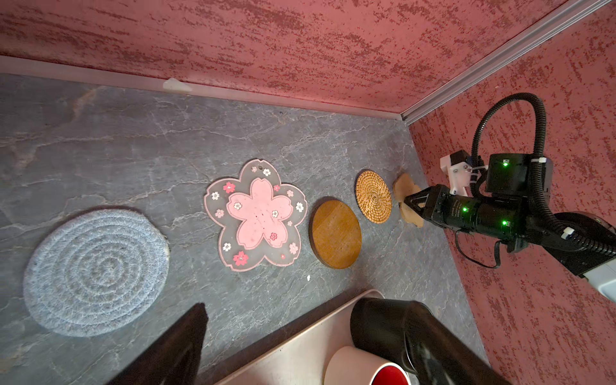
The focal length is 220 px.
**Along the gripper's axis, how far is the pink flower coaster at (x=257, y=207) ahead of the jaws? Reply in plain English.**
About 20.9 cm.

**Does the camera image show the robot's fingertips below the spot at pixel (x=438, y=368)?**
No.

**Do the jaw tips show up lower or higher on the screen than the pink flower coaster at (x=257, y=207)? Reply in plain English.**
The jaw tips are lower in the camera image.

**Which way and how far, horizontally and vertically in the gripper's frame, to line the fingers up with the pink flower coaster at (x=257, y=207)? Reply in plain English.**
Move the gripper 6.9 cm to the left and 7.5 cm down.

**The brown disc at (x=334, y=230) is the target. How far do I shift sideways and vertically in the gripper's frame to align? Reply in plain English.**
The alignment correction needed for the brown disc at (x=334, y=230) in the gripper's own frame is 5.0 cm to the right and 13.5 cm down.

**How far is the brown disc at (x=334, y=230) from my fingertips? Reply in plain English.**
27.8 cm from the fingertips.

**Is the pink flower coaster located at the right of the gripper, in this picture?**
no

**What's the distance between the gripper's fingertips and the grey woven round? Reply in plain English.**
It measures 22.8 cm.

